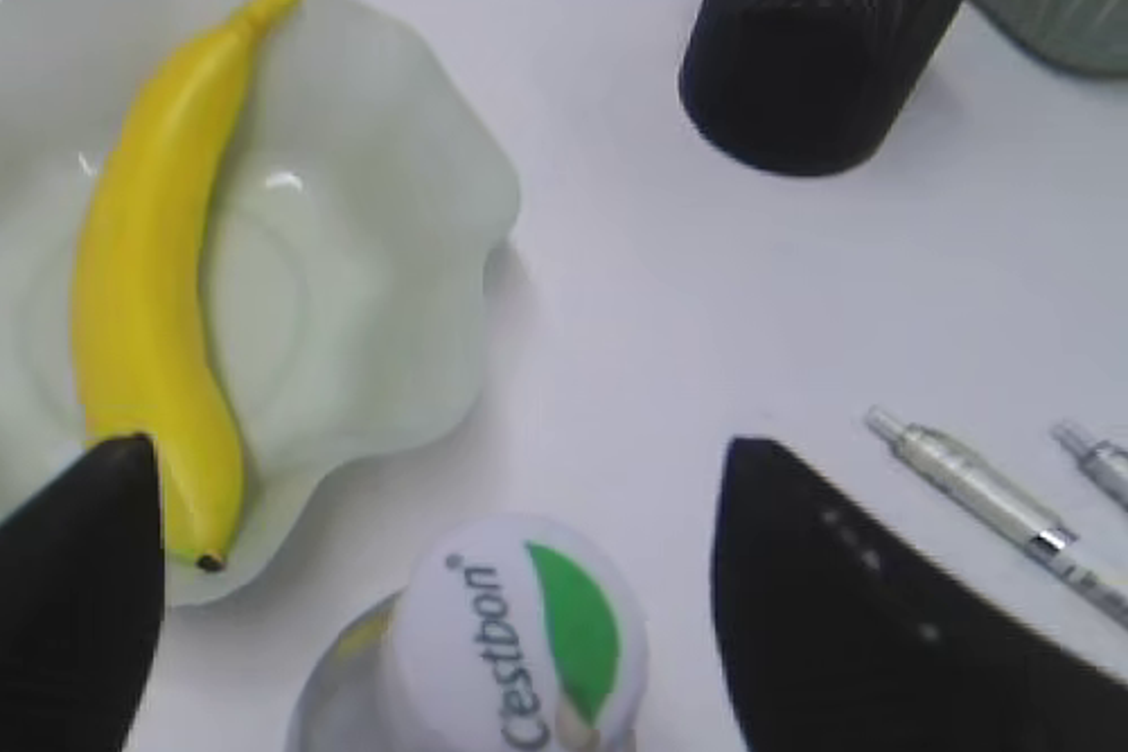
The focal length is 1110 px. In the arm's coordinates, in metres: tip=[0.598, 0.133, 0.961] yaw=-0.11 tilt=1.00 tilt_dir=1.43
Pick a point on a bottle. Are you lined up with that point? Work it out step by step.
Bottle: at (488, 683)
Spot straight below the gripper: (419, 581)
Error right in the picture ≈ 0.008 m
Error up in the picture ≈ -0.012 m
Picture right, in the arm's axes = (cos(yaw), sin(yaw)) = (cos(-0.11), sin(-0.11)) = (0.994, -0.110)
Picture up, in the arm's axes = (-sin(yaw), cos(yaw)) = (0.110, 0.994)
Move = error right × picture right + error up × picture up = 0.008 × (0.994, -0.110) + (-0.012) × (0.110, 0.994) = (0.007, -0.013) m
Target = tip + move = (0.598, 0.133) + (0.007, -0.013) = (0.605, 0.120) m
Distance to move = √(0.007² + (-0.013)²) = 0.015 m
Lined up (within 0.02 m)? 0.015 < 0.02, so yes
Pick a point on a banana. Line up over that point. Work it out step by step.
Banana: at (147, 382)
Spot straight below the gripper: (419, 581)
Error right in the picture ≈ -0.064 m
Error up in the picture ≈ 0.091 m
Picture right, in the arm's axes = (cos(yaw), sin(yaw)) = (cos(-0.11), sin(-0.11)) = (0.994, -0.110)
Picture up, in the arm's axes = (-sin(yaw), cos(yaw)) = (0.110, 0.994)
Move = error right × picture right + error up × picture up = -0.064 × (0.994, -0.110) + 0.091 × (0.110, 0.994) = (-0.054, 0.097) m
Target = tip + move = (0.598, 0.133) + (-0.054, 0.097) = (0.544, 0.230) m
Distance to move = √((-0.054)² + 0.097²) = 0.111 m
Lined up before the move (within 0.02 m)? 0.111 ≥ 0.02, so no
